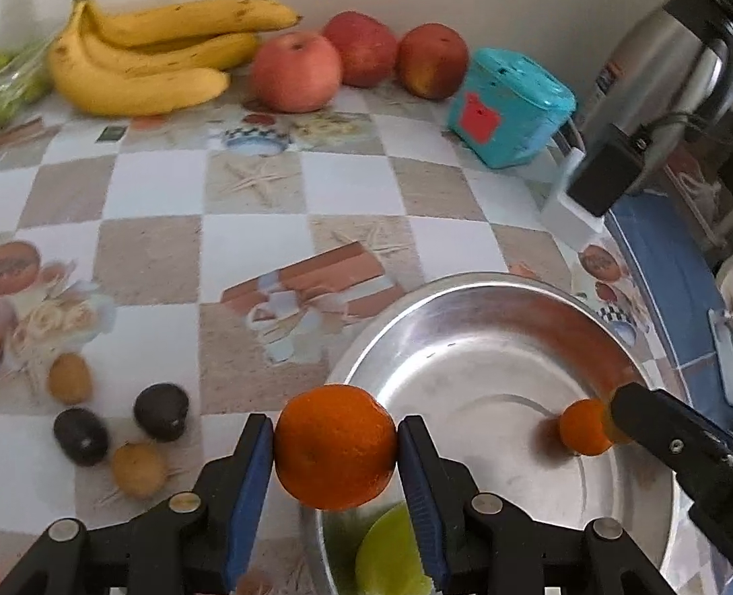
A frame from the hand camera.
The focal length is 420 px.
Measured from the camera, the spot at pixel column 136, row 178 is 24 cm away.
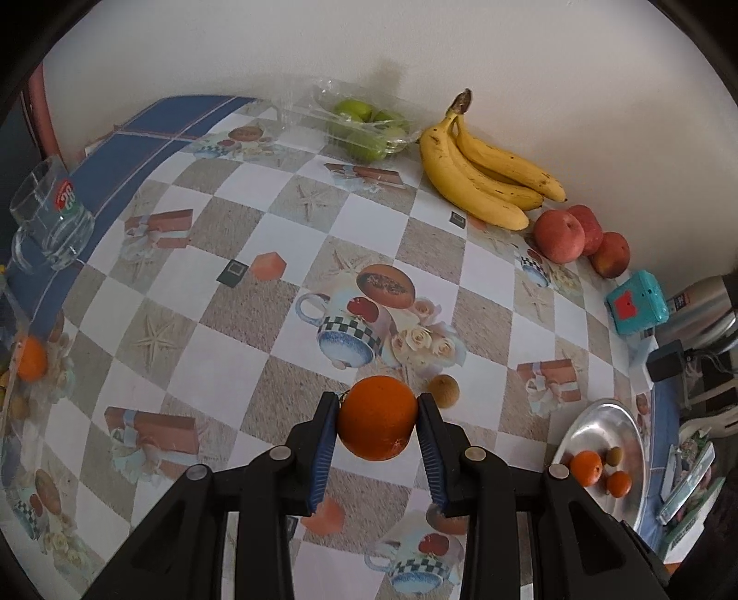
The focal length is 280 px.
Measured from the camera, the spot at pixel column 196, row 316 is 20 cm away.
